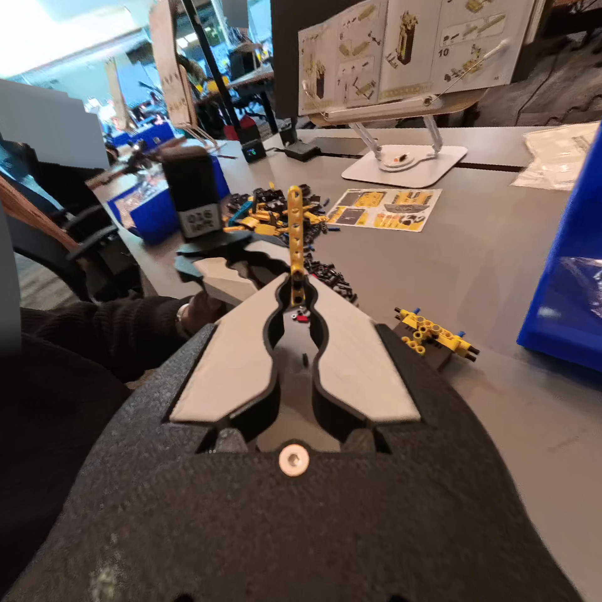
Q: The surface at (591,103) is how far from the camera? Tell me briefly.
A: Seen from the camera, the surface at (591,103) lies at a depth of 181.8 centimeters.
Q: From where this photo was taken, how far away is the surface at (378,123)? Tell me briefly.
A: The distance between the lens and the surface at (378,123) is 280.4 centimeters.
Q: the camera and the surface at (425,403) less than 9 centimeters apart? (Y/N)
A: Y
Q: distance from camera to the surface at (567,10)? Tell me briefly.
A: The camera sees the surface at (567,10) at a depth of 110.9 centimeters.
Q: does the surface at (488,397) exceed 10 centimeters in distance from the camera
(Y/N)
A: Y
